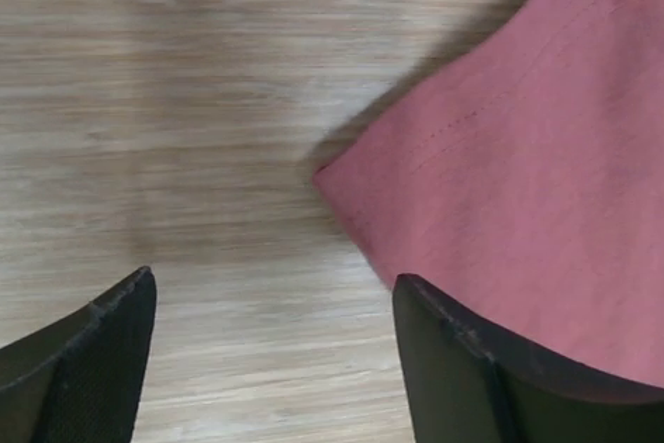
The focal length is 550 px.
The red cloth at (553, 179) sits 9.6 centimeters from the gripper's fingertips.
